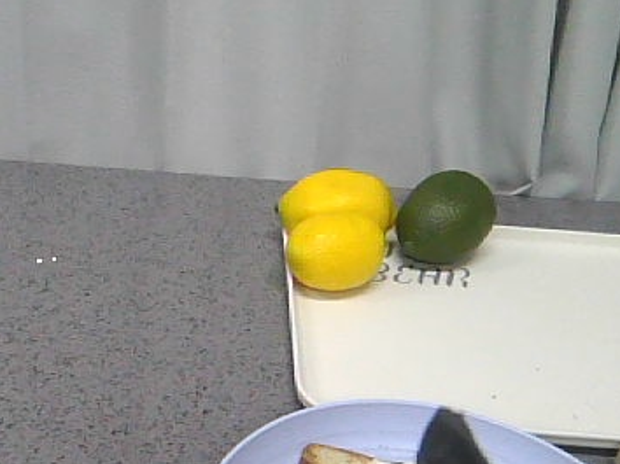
true distance the lemon at 337,251 to the lime at 445,219: 0.098 metres
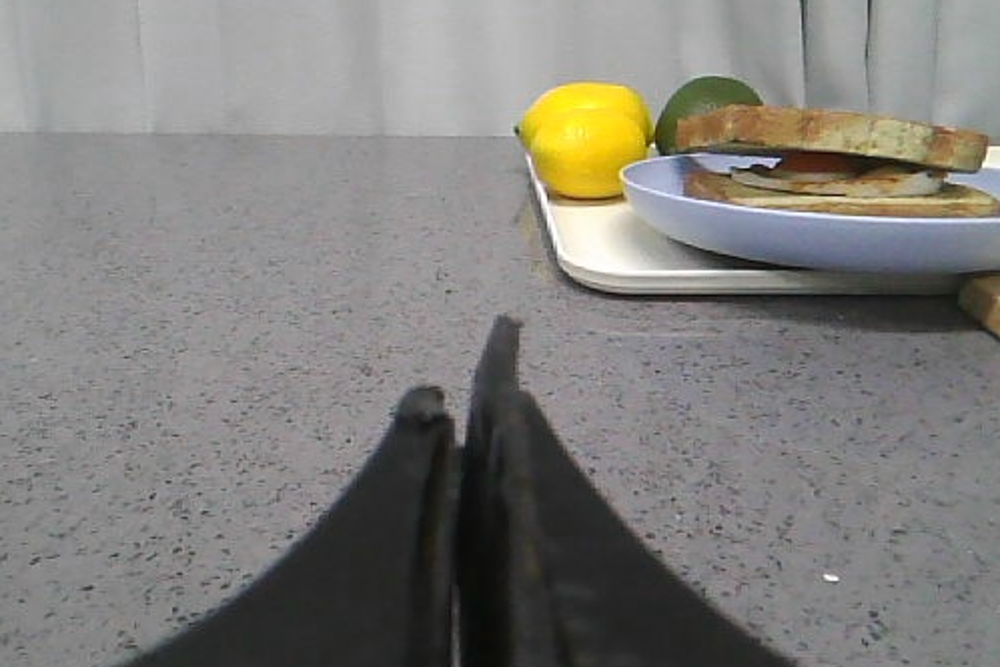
true distance the white tray at 604,249 to the sandwich at 840,161: 0.126 metres
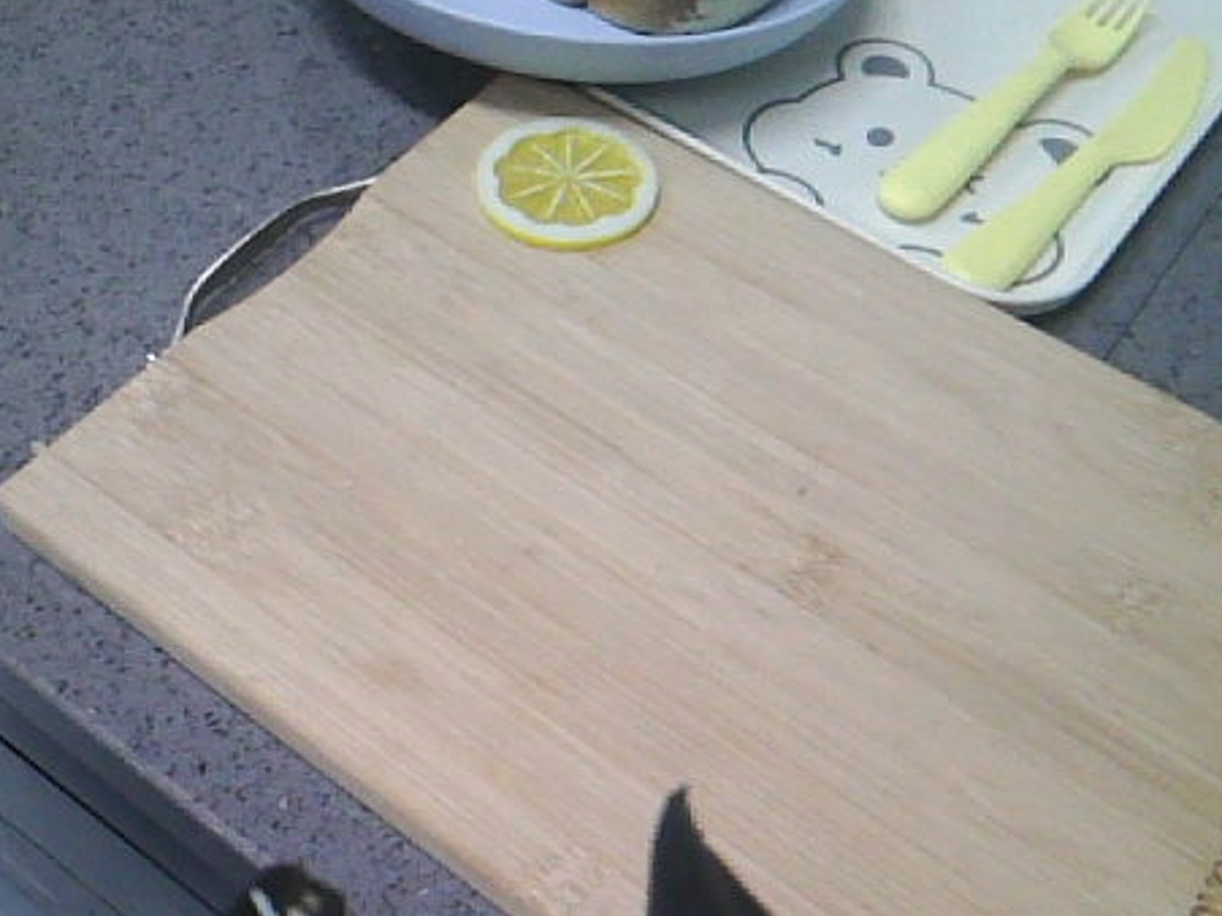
true distance the plate at 480,17 to the yellow fork at 1101,25: 0.242 metres
